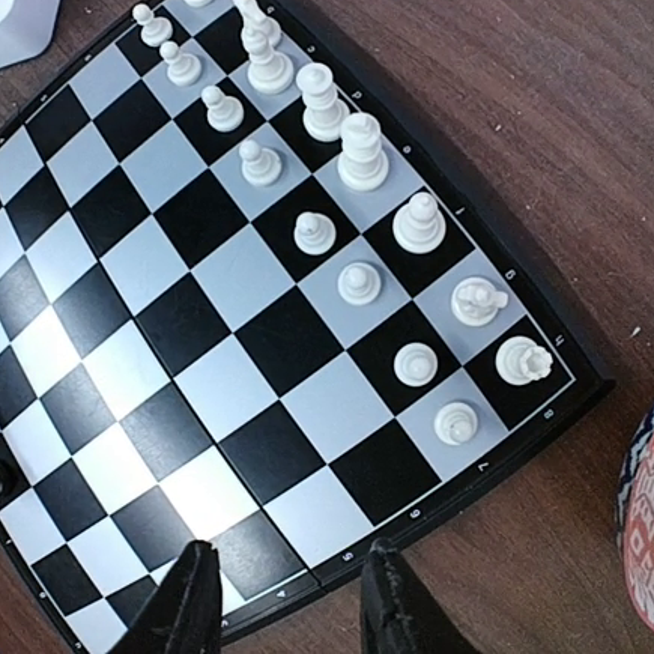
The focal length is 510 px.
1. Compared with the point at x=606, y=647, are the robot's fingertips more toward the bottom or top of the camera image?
Top.
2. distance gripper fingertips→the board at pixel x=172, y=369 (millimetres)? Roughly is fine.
122
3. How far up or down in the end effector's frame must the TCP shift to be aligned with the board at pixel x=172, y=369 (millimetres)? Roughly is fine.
down: 24
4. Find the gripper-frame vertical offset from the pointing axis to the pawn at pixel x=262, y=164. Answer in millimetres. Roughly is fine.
up: 54
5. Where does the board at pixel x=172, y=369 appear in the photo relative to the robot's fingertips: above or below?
Above.
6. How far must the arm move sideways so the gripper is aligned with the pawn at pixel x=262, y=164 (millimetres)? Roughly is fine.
left: 10
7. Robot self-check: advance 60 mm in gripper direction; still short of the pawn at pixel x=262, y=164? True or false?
True.
